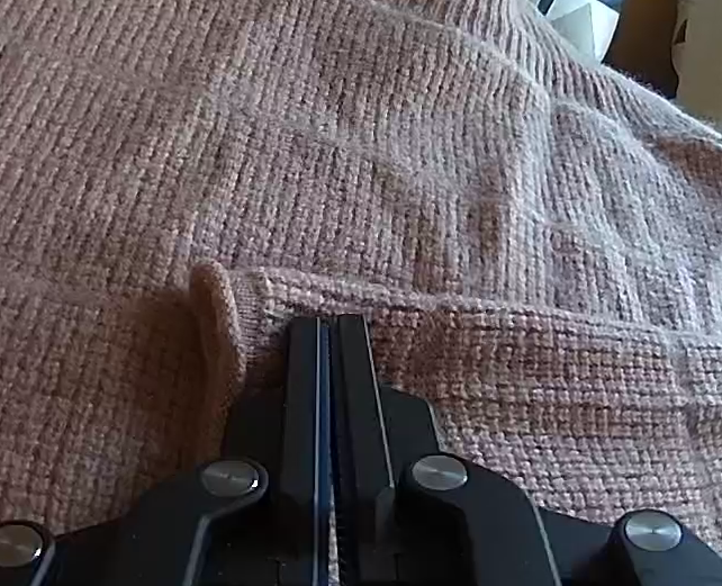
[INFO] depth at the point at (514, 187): 17 centimetres
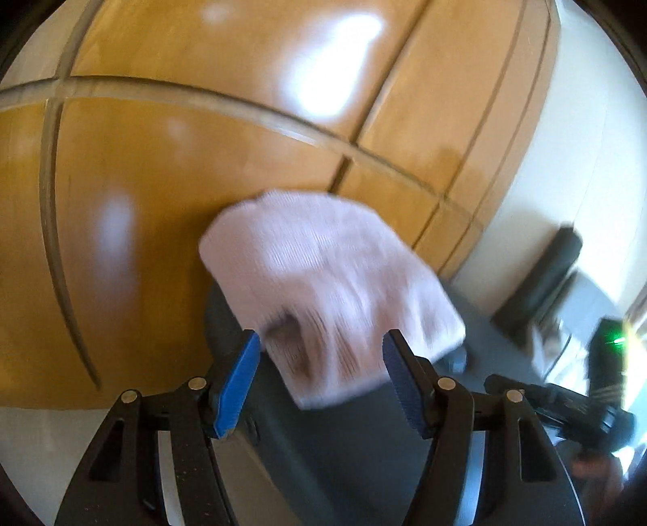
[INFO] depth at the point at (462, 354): 34 centimetres
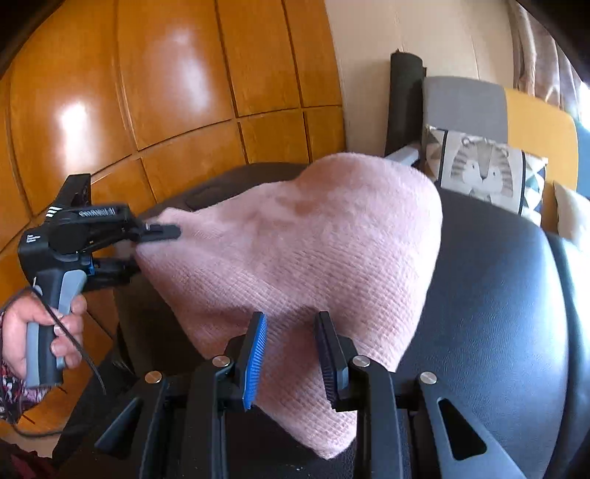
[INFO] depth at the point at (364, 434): 4 centimetres
